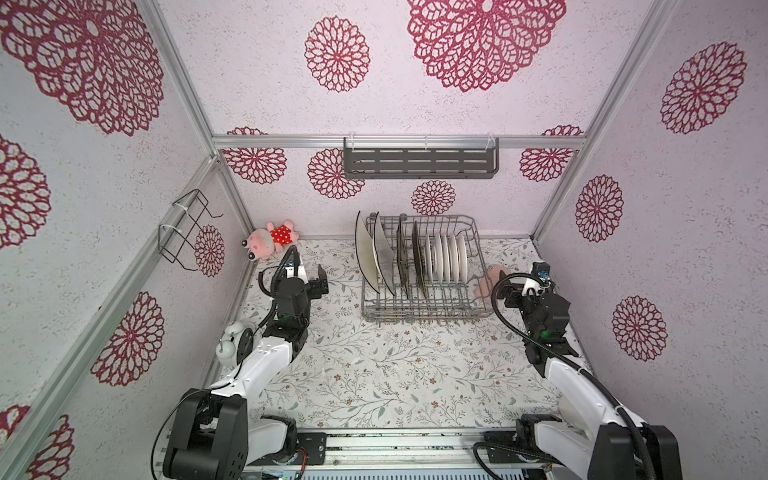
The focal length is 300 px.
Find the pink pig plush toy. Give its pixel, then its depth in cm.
(261, 244), 112.1 cm
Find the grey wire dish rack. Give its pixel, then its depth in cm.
(410, 275), 109.7 cm
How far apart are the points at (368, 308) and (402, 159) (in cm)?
50.1
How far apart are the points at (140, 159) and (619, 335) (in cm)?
133.2
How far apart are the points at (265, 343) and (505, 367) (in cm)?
69.0
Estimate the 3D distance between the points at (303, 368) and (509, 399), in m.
0.60
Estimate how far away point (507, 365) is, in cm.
89.8
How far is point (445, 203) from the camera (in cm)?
117.2
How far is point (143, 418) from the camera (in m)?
0.70
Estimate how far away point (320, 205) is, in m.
1.15
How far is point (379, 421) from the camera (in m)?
0.80
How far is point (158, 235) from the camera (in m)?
0.72
